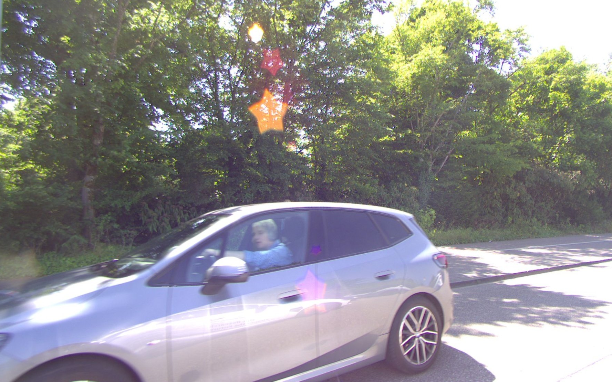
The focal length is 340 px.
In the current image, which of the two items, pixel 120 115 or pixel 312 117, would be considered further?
pixel 312 117

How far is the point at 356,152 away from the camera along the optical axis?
53.1 feet

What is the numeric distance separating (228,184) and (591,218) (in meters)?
23.3

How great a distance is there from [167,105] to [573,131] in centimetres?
2306

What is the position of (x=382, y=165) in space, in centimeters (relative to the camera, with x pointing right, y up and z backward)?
(356, 117, -1593)

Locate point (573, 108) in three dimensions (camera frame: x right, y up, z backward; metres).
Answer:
(16.72, 4.97, -21.37)

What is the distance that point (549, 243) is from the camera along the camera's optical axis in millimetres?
13116

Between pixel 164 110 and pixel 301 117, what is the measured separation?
4.66 m

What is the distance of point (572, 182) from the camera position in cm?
2072

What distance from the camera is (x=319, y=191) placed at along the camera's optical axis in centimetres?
1522

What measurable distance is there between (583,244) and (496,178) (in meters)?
6.28

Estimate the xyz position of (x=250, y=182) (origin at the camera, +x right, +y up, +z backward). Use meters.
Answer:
(-1.70, 0.24, -10.45)

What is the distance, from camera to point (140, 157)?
9631 mm

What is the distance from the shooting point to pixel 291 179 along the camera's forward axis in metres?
12.0

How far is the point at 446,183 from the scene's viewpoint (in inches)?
767

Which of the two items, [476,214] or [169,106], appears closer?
[169,106]

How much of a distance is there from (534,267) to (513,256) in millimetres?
1271

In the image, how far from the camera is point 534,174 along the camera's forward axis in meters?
19.6

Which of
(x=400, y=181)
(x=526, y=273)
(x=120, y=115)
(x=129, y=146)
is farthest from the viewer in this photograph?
(x=400, y=181)

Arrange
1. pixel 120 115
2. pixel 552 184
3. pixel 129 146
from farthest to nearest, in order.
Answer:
1. pixel 552 184
2. pixel 120 115
3. pixel 129 146

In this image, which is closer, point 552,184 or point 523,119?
point 552,184

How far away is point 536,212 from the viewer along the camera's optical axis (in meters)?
19.6

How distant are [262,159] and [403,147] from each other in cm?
704
